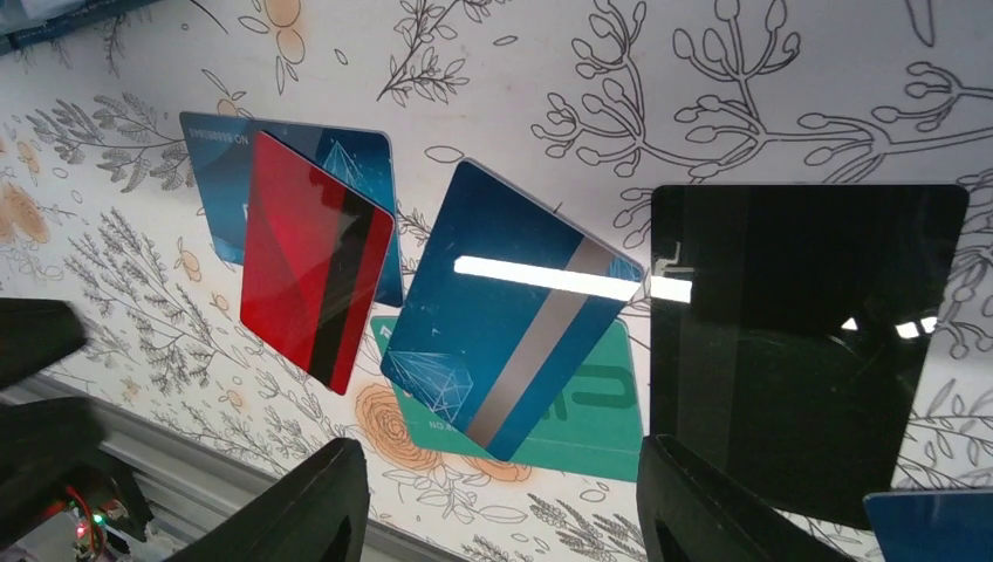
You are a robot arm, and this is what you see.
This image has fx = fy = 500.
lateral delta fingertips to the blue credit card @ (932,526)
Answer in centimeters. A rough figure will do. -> Approximately 10 cm to the right.
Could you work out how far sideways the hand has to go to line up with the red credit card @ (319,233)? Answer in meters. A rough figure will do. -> 0.06 m to the left or so.
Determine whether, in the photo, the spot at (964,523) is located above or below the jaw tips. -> The spot at (964,523) appears below the jaw tips in the photo.
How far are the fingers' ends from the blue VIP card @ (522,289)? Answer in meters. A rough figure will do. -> My estimate: 0.05 m.
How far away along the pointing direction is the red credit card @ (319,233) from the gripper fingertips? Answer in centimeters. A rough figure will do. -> Something like 8 cm.
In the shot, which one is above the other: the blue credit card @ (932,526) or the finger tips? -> In the shot, the finger tips are above the blue credit card @ (932,526).
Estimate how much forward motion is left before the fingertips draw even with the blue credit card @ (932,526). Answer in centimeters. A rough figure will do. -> 1 cm.
